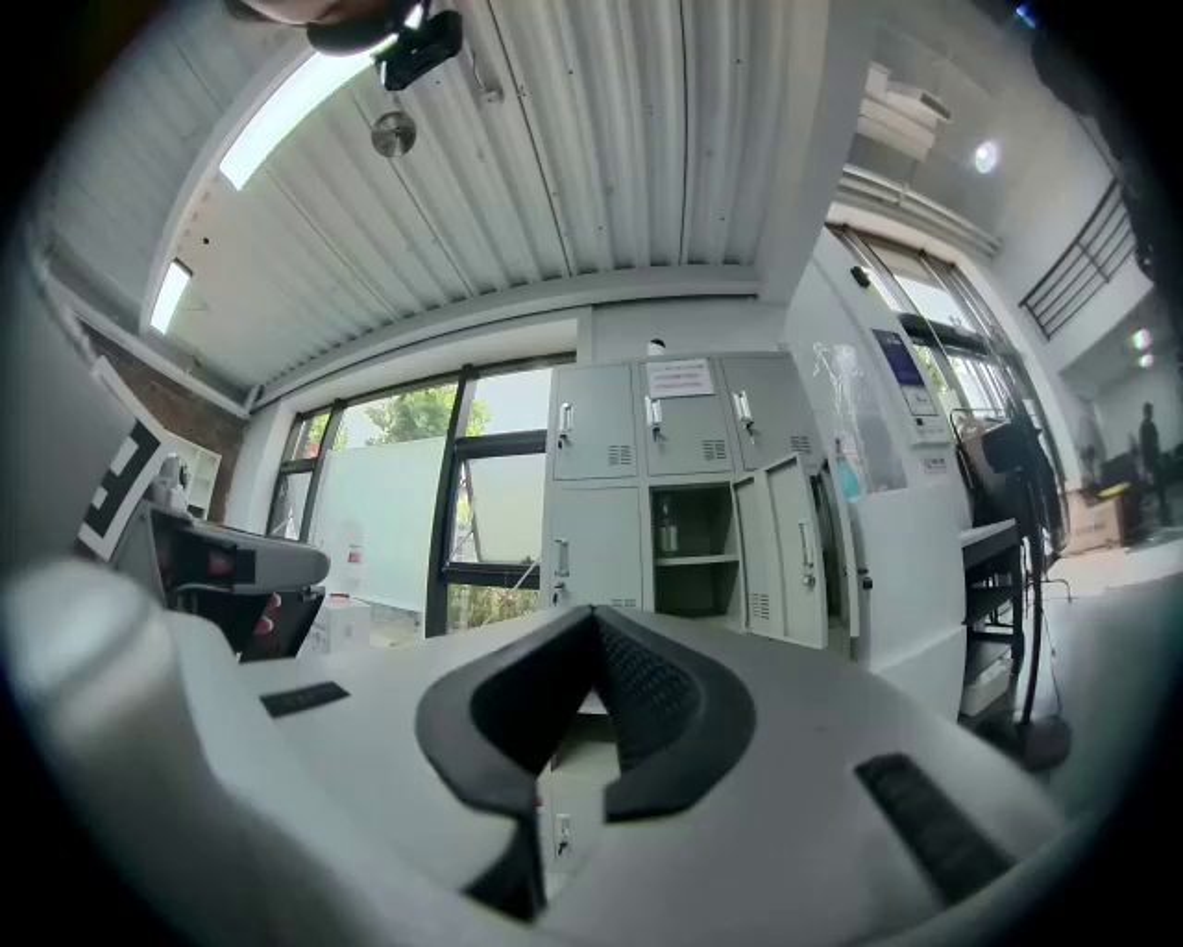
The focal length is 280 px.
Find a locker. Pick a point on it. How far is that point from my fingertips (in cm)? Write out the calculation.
Where the fingertips would meet: at (575, 596), depth: about 10.7 cm
Locker: at (594, 430), depth: about 89.8 cm
Forward = object depth - fingertip depth = 89.8 - 10.7 = 79.1 cm
Right of the fingertips: about 1.3 cm
Down from the fingertips: about -16.8 cm
Total distance = sqrt(forward^2 + right^2 + down^2) = sqrt(79.1^2 + 1.3^2 + (-16.8)^2) = 80.9 cm
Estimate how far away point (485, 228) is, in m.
1.30
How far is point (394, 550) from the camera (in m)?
1.71
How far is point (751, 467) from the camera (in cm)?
77.3
